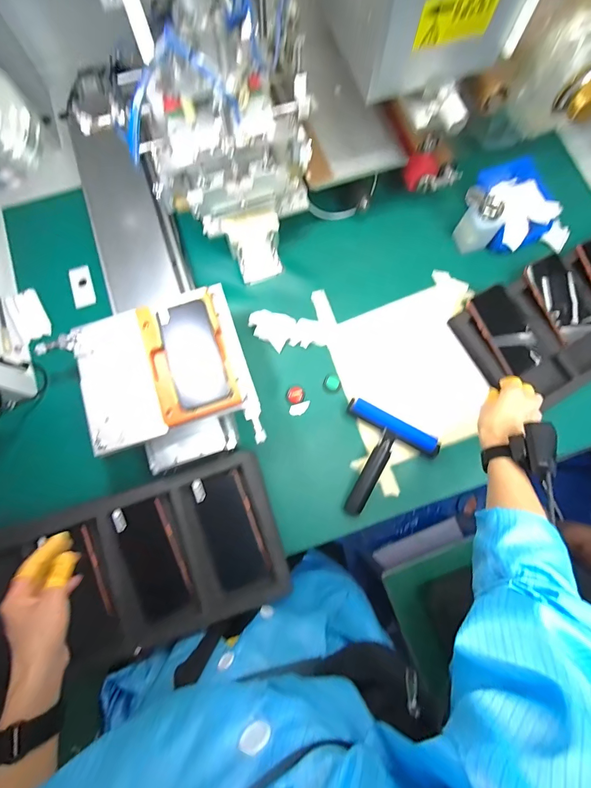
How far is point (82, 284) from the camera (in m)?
0.69
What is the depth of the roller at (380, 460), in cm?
60.7
